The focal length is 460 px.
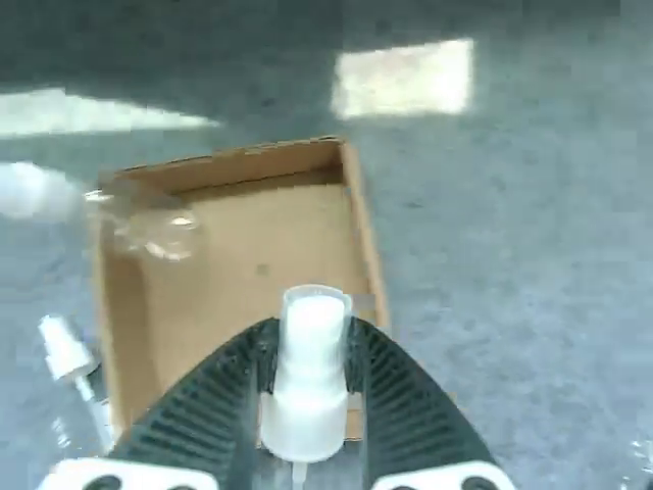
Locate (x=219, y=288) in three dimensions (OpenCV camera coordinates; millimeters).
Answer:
(-73, 26, 283)

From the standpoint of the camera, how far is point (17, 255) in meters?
0.30

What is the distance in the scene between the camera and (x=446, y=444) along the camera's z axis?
83mm

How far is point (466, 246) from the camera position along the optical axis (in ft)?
0.89

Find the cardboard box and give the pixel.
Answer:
[359, 230]

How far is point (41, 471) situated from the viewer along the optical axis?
0.938ft

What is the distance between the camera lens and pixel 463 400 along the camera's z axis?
0.27m

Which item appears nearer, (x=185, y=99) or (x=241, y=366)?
(x=241, y=366)

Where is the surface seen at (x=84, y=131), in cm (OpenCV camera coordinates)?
(-16.6, -7.5, 30.2)

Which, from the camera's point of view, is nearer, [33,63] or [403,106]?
[403,106]

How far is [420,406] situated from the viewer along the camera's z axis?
0.09 metres

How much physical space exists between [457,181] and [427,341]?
0.317ft

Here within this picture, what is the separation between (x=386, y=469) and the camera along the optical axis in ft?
0.26

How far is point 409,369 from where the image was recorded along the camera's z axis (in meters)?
0.10

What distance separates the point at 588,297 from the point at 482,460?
21.8 cm

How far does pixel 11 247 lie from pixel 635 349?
38.6cm

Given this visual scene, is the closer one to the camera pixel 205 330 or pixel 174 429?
pixel 174 429

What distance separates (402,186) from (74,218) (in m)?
0.17
